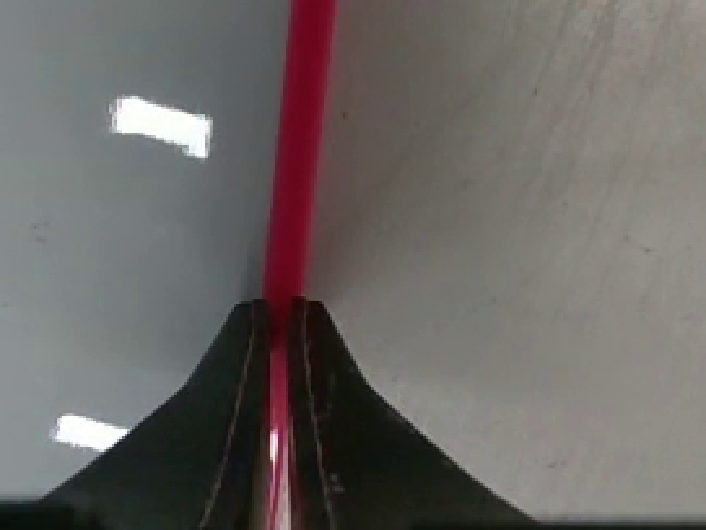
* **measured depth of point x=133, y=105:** 142 mm.
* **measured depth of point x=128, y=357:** 161 mm.
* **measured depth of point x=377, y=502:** 82 mm.
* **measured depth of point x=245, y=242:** 151 mm.
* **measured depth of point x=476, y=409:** 163 mm.
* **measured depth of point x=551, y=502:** 171 mm.
